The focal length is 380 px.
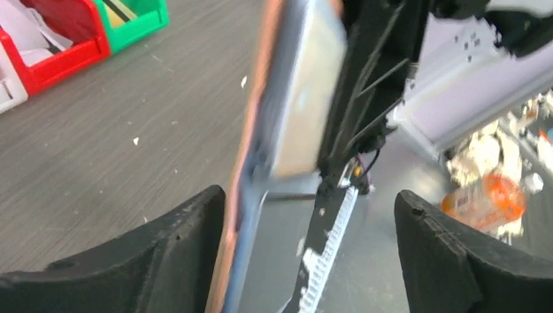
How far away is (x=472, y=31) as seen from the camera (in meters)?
0.500

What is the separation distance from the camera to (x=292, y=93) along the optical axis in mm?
116

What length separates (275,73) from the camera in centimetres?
11.4

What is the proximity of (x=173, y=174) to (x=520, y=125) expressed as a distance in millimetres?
1293

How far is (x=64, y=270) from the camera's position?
0.229ft

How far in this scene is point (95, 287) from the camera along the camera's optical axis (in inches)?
2.46

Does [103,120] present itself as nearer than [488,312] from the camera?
No

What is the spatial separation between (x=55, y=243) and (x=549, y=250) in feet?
12.004

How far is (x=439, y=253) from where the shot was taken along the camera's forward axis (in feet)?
0.289

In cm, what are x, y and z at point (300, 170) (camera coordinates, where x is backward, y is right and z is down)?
(-14.3, 0.9, 0.5)

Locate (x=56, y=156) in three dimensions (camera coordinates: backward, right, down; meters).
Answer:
(-0.447, -0.242, 0.000)

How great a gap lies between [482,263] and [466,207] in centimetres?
77.1

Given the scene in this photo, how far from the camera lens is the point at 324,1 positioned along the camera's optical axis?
12.2cm

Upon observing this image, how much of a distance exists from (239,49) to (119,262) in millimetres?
672

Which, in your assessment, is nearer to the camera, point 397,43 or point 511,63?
point 397,43

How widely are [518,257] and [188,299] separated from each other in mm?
81

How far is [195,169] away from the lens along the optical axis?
53.5 cm

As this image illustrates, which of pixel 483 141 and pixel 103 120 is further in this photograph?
pixel 483 141

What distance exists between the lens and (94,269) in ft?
0.231

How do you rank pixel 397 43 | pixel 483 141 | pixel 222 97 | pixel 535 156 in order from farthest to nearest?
1. pixel 535 156
2. pixel 483 141
3. pixel 222 97
4. pixel 397 43

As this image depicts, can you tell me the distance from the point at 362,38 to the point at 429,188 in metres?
0.756

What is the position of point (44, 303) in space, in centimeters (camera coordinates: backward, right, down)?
(-5.2, -2.9, 1.9)

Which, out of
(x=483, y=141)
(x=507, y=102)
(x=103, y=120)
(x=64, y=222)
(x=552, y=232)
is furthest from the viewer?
(x=552, y=232)
